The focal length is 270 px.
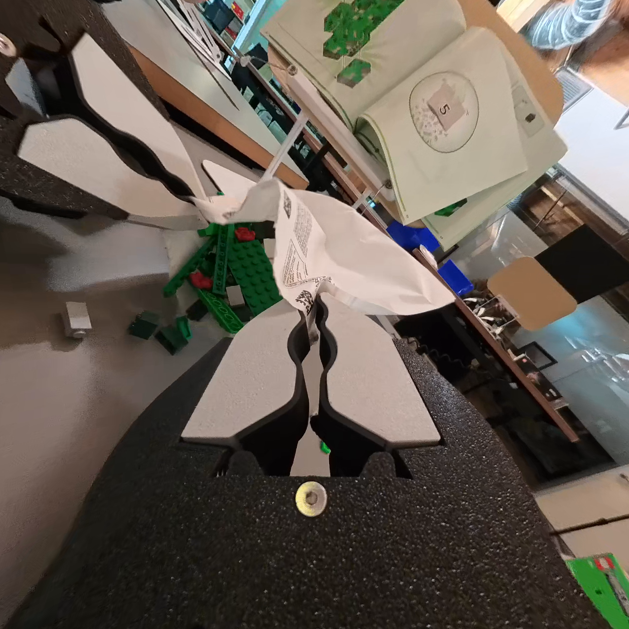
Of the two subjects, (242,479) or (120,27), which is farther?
(120,27)

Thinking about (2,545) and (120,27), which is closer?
(2,545)

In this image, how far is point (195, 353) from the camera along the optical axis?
0.597ft

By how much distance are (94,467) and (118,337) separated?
6.7 centimetres

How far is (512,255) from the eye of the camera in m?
3.291

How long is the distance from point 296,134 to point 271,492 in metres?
0.471

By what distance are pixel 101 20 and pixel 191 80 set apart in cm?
42.7

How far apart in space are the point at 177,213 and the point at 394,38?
0.362 meters

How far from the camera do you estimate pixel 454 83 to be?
0.291 metres

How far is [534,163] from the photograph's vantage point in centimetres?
32.3

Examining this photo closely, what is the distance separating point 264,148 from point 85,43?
47.0 centimetres

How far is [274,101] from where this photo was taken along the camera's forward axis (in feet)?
7.041

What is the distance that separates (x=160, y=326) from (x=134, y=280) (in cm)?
3.9

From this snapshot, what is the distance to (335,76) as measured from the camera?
32.9cm

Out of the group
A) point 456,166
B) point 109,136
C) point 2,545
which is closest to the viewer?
point 2,545

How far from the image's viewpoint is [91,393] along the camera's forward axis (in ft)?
0.414

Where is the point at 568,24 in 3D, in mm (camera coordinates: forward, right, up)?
(2042, 1939, 2212)

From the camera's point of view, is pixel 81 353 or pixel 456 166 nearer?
pixel 81 353

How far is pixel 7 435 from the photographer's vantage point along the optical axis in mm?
100

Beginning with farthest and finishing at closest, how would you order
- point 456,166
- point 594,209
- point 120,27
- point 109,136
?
point 594,209 > point 120,27 > point 456,166 > point 109,136

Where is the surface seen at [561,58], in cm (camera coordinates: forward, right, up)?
(272.7, 251.3, 261.1)

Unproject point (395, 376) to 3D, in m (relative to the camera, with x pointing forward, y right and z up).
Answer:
(0.080, 0.024, -0.019)

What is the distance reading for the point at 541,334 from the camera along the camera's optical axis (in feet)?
10.030
